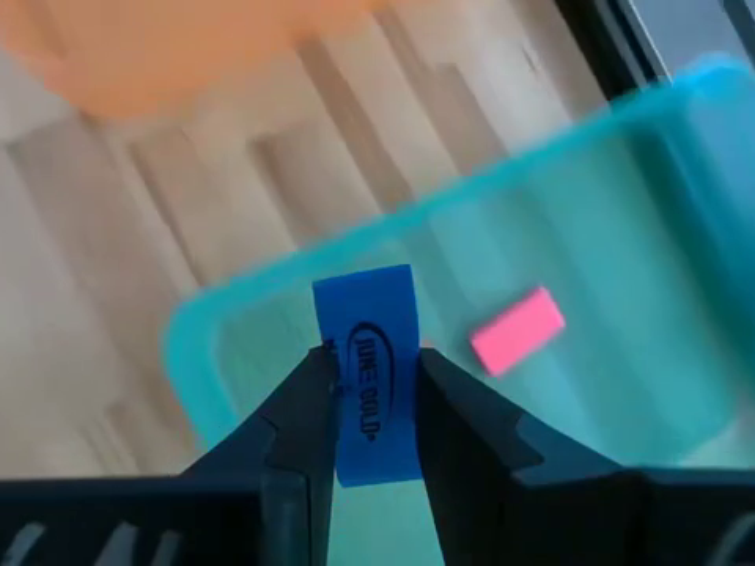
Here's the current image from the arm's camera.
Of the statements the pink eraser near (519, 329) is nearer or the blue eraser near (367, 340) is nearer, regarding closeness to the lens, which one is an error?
The pink eraser is nearer
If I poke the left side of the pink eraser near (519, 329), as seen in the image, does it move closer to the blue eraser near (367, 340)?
No
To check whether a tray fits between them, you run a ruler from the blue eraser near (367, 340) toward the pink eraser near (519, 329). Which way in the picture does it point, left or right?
Right
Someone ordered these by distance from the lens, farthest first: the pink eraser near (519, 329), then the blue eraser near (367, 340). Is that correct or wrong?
Correct
